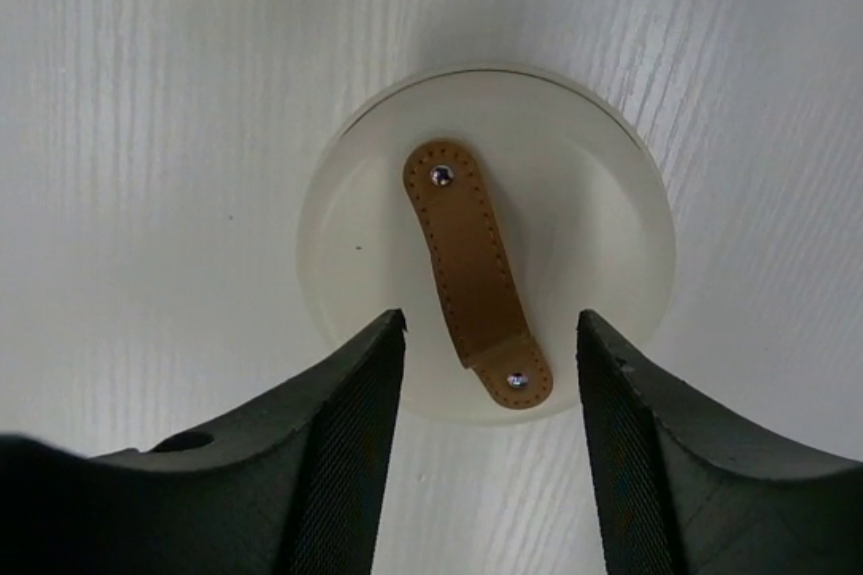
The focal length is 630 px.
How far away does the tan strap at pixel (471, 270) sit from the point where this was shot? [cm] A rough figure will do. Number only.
15
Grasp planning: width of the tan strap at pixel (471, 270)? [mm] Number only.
19
